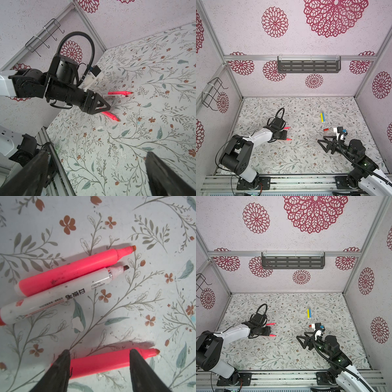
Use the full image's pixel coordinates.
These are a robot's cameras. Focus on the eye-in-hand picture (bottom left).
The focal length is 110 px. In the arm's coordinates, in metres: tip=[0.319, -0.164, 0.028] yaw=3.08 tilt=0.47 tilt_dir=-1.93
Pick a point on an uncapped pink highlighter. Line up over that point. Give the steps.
Uncapped pink highlighter: pixel (99, 364)
Going straight down, the gripper lands at: (96, 341)
Error right in the picture ≈ 0.002 m
Error up in the picture ≈ -0.016 m
Picture right, in the arm's axes = (cos(yaw), sin(yaw)) = (cos(3.08), sin(3.08)) = (-0.998, 0.062)
Picture up, in the arm's axes = (-sin(yaw), cos(yaw)) = (-0.062, -0.998)
Move = error right × picture right + error up × picture up = 0.002 × (-0.998, 0.062) + (-0.016) × (-0.062, -0.998) = (-0.001, 0.016) m
Goal = tip + move = (0.319, -0.164) + (-0.001, 0.016) = (0.318, -0.148) m
Length of the move = √((-0.001)² + 0.016²) = 0.016 m
Lined up before the move (within 0.02 m)? 0.016 < 0.02, so yes
